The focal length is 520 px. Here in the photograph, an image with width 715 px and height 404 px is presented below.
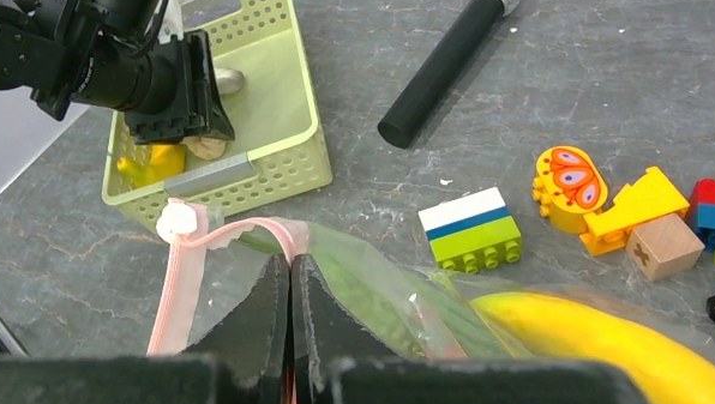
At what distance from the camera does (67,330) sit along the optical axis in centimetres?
47.4

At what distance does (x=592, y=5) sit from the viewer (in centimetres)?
55.6

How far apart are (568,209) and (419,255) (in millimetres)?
116

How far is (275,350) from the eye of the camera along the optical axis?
0.080 metres

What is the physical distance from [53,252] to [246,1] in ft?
1.209

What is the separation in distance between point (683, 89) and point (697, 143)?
6.0cm

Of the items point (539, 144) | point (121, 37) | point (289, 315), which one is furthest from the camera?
point (539, 144)

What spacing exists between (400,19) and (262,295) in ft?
1.849

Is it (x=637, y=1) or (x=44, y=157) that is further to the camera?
(x=44, y=157)

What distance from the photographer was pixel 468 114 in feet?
1.674

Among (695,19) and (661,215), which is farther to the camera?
(695,19)

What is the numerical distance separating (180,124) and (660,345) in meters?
0.390

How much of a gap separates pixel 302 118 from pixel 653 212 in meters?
0.331

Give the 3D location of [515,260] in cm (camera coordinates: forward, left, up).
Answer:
(41.5, -12.0, -4.5)

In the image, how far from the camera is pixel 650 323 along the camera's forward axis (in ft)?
1.215

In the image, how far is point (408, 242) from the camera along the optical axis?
446 mm

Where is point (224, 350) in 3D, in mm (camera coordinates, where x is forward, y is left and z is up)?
(78, 21, -23)

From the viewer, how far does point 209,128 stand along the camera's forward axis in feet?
1.560

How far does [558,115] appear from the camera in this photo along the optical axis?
48.6cm

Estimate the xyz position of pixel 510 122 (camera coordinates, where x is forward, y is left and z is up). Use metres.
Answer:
(0.494, -0.138, 0.072)

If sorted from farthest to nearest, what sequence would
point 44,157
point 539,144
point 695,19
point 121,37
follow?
point 44,157
point 695,19
point 539,144
point 121,37

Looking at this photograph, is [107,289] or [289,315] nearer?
[289,315]

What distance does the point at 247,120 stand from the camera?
0.578 metres
